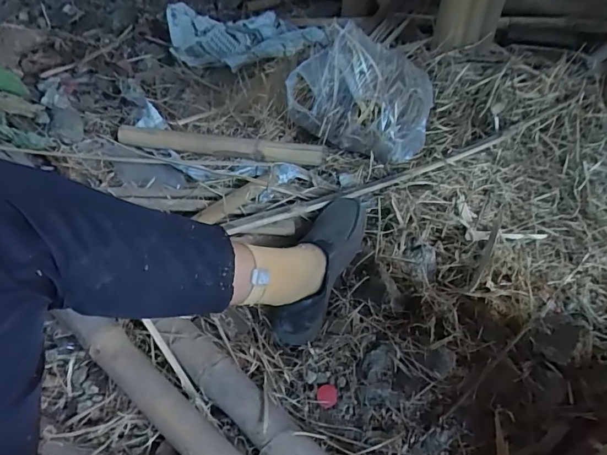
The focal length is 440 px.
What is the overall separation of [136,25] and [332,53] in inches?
35.21

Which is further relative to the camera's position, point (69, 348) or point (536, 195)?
point (536, 195)

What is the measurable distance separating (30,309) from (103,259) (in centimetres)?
8.9

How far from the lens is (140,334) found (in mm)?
616

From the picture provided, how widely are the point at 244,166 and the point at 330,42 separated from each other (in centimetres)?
33.7

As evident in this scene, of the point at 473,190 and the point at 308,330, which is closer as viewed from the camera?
the point at 308,330

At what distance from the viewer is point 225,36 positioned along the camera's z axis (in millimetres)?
1304

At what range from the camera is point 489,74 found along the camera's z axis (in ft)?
3.364

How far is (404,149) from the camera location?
89.2 cm

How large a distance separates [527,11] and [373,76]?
89.0 cm

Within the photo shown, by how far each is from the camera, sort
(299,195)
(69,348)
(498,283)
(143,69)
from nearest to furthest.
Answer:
1. (69,348)
2. (498,283)
3. (299,195)
4. (143,69)

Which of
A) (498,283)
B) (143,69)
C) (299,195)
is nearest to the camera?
(498,283)

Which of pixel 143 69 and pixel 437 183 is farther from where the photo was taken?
pixel 143 69

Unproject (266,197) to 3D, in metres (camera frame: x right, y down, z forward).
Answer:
(-0.068, -0.055, 0.802)

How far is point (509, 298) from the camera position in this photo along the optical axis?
2.380 feet

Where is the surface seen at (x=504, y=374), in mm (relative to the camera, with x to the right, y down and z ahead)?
(293, 215, 634)

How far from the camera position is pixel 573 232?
2.641 feet

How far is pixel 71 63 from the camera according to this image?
46.82 inches

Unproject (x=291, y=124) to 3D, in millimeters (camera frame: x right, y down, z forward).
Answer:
(-27, -230, 974)

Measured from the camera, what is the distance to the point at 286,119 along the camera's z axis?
37.74 inches

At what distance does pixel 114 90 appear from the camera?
113.1 centimetres

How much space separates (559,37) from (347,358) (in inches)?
51.22

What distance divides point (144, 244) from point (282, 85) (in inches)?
24.28
